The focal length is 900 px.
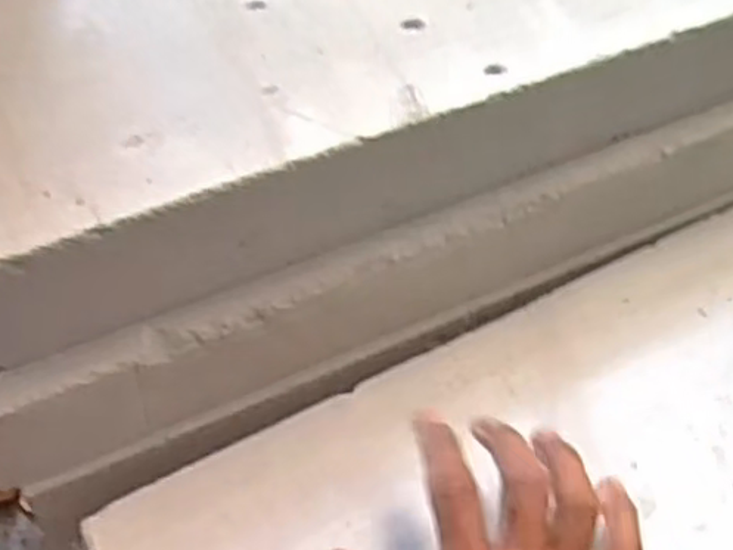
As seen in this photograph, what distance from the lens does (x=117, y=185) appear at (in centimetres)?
40.2

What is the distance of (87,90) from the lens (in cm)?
43.9

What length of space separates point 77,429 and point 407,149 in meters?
0.217

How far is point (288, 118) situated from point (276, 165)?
31 mm

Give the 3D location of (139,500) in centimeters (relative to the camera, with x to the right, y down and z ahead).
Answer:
(-11.9, 11.8, 46.3)

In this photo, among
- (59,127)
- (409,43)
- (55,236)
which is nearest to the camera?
(55,236)

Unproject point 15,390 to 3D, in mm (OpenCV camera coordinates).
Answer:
(-166, 54, 417)

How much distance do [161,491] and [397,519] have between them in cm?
12.4

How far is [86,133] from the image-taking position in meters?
0.421

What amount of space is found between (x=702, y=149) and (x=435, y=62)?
0.643ft

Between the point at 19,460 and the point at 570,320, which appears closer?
the point at 19,460

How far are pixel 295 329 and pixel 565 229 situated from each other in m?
0.179

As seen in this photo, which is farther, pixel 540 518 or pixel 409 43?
pixel 409 43

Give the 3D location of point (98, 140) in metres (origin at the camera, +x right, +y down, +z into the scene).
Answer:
(-0.126, -0.063, 0.419)

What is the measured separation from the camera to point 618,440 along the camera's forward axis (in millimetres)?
504

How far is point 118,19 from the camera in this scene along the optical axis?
18.57 inches

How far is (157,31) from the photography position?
0.468 m

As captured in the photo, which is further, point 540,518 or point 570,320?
point 570,320

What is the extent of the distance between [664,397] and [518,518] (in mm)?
168

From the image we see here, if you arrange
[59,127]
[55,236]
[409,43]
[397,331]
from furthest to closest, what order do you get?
[397,331] → [409,43] → [59,127] → [55,236]

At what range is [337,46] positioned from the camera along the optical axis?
473mm

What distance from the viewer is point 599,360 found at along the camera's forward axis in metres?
0.540

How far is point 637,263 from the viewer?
0.596 m
